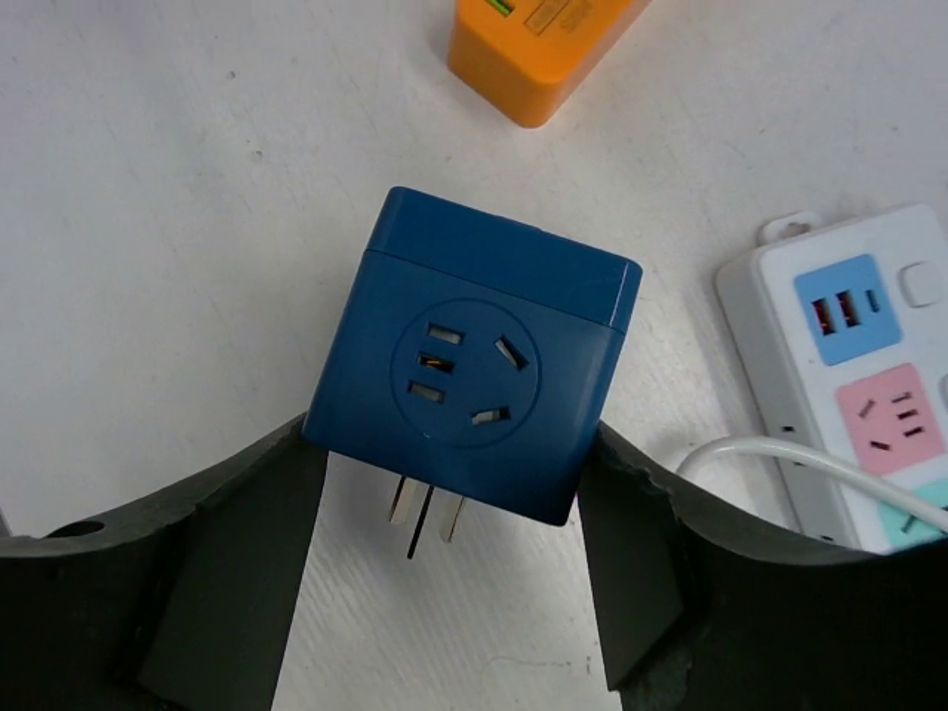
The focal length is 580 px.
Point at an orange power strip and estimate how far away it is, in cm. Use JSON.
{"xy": [525, 52], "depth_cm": 20.4}
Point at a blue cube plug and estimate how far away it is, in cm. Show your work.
Location: (471, 359)
Opposite edges: (431, 485), (518, 224)
Span in pixels = √((518 − 431)² + (485 − 224)²) = 275 px
Real span ≈ 5.6 cm
Distance from the camera = focal length × real span ÷ span in pixels = 580 × 5.6 ÷ 275 = 11.8 cm
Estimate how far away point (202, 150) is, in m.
0.220
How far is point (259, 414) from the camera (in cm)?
21.1
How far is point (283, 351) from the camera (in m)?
0.214
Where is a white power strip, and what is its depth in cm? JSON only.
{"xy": [837, 310], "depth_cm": 20.5}
